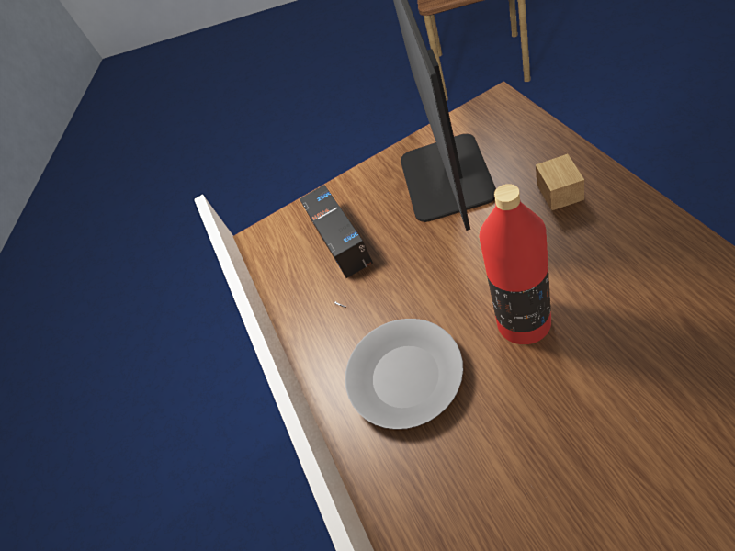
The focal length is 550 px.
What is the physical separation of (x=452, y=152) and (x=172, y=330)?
176.4 centimetres

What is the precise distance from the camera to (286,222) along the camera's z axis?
48.77 inches

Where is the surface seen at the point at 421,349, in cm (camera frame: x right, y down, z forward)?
(9.2, 12.7, 94.6)

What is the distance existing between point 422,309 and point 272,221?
1.460ft

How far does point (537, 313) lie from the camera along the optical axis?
835 mm

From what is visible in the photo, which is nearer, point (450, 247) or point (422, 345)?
point (422, 345)

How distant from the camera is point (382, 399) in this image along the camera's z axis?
0.912 m

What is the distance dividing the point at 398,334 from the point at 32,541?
5.543 feet

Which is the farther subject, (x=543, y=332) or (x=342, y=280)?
(x=342, y=280)

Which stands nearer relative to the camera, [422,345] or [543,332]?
[543,332]

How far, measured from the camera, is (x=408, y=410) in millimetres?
884

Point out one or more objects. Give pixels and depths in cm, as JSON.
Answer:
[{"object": "bottle", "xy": [516, 267], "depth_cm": 73.8}, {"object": "block", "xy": [559, 182], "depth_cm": 101.0}, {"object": "monitor", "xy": [426, 158], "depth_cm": 121.5}, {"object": "plate", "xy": [403, 373], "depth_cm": 92.9}]

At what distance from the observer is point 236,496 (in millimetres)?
1754

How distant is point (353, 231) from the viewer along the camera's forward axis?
1.061 metres

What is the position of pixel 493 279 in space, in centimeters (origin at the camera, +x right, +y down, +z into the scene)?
(18.0, 0.6, 78.8)

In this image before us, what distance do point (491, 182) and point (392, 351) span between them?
0.412 metres

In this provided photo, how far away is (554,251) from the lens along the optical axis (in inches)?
38.99

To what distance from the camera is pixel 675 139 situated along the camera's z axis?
2.086 m
